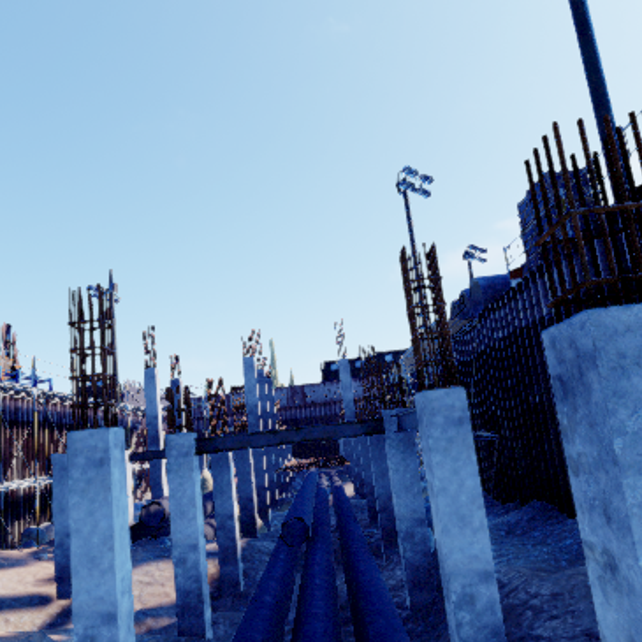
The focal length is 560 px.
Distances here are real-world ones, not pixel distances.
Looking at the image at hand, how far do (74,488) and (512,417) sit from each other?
1370 centimetres

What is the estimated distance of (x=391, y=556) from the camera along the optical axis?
1623 cm

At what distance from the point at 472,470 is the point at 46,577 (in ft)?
53.0

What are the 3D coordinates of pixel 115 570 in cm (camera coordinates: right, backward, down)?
(-277, -737, 337)

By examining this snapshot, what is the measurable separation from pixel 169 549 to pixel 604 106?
18.7 m

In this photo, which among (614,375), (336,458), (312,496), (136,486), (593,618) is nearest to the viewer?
(614,375)

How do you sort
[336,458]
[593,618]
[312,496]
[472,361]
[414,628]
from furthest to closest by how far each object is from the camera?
[336,458]
[472,361]
[312,496]
[414,628]
[593,618]

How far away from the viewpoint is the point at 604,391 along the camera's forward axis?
2.89 meters

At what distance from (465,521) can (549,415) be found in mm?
8211

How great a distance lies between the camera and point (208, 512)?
23730 millimetres

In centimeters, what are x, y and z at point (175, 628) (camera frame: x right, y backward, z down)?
(-371, -1393, 785)

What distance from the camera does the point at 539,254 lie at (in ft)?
53.8

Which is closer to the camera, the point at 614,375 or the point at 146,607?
the point at 614,375

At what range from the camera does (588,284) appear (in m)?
3.05

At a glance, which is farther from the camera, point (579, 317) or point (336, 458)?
point (336, 458)

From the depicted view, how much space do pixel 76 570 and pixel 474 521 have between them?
5374mm

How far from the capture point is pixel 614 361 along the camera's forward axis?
9.58 ft

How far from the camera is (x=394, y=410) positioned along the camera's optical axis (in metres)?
12.7

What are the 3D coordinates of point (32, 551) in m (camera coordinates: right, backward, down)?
(-11.65, -22.06, 9.35)

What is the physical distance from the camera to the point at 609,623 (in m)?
3.07

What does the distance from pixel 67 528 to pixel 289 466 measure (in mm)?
21295

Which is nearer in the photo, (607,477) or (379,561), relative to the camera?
(607,477)

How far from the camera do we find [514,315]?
16361 mm
